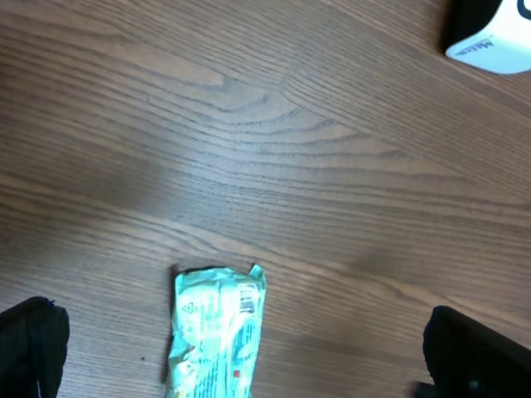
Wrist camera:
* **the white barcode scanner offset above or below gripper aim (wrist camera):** 0.064 m up
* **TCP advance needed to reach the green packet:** 0.158 m
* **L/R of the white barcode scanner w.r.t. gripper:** right
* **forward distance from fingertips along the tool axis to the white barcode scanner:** 0.259 m
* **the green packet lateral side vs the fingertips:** left
